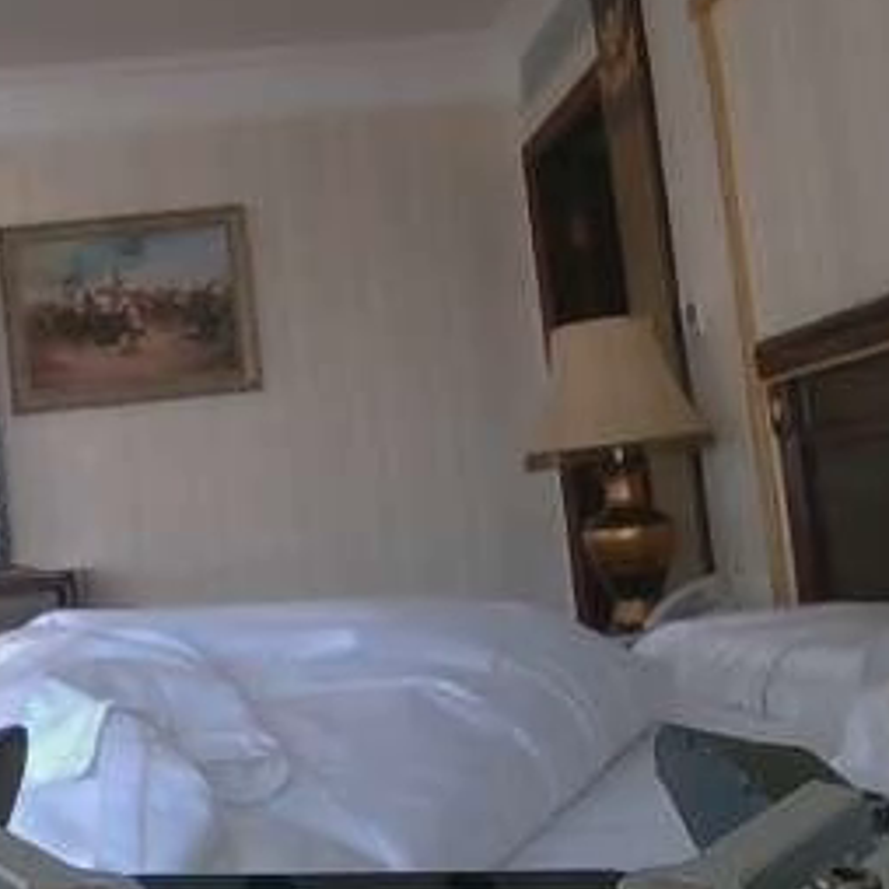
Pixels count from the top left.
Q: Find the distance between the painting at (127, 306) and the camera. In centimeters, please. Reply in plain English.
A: The distance between the lens and the painting at (127, 306) is 449.8 centimeters.
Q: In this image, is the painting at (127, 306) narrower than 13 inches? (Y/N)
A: N
